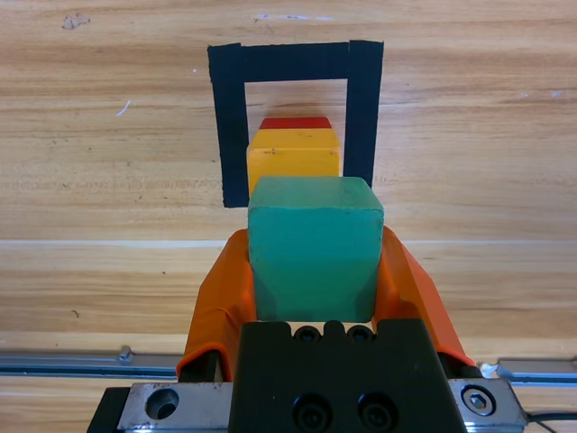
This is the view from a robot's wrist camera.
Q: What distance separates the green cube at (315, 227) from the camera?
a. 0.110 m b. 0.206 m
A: a
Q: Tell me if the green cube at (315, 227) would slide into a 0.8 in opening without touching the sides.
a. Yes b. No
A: b
